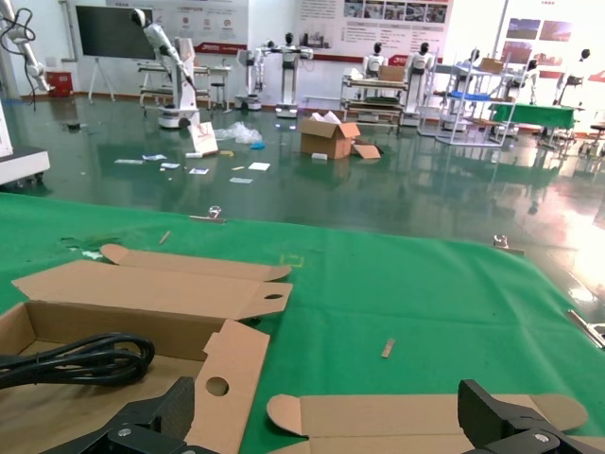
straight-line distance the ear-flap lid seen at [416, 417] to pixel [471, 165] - 421 centimeters.
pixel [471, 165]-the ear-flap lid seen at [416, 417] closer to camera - The ear-flap lid seen at [416, 417].
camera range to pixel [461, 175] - 376 centimeters.
